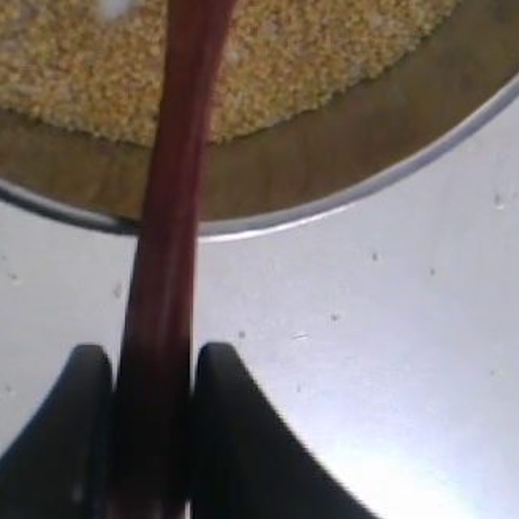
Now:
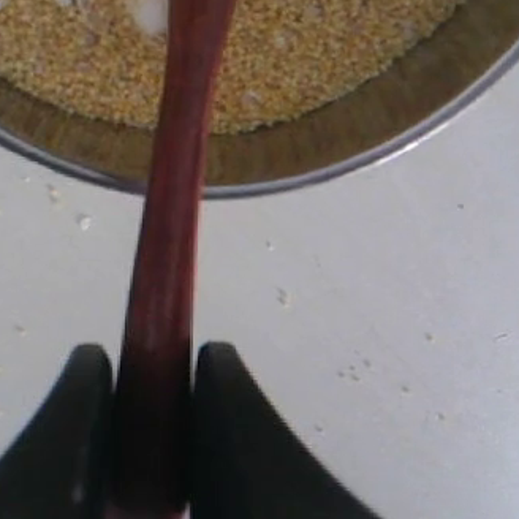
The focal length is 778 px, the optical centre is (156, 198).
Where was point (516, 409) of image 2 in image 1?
[302, 404]
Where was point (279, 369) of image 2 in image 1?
hidden
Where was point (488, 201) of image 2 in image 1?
[330, 219]
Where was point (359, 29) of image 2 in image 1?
[311, 56]
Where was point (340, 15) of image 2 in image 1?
[296, 37]
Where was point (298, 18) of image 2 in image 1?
[253, 31]
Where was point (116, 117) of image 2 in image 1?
[33, 112]
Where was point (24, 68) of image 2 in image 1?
out of view
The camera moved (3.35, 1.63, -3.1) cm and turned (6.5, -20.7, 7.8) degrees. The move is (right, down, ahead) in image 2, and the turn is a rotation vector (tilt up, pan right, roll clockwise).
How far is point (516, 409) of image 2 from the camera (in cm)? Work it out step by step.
In image 1: (302, 404)
Lens distortion: small
Corrected for the turn = (302, 404) rotated by (-6.5, 20.7, -7.8) degrees = (684, 497)
Parallax in x = 684 - 516 = 168 px
Pixels from centre = 684 - 156 = 528 px
Depth = (focal length * move right - pixels from centre * move ahead) / parallax = (778 * 3.35 - 528 * (-3.1)) / 168 = (2606.3 - (-1636.8)) / 168 = 4243.1 / 168 = 25.3 cm
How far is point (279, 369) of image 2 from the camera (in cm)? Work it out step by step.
In image 1: hidden, so can't triangulate
Estimated depth ~ 23.8 cm
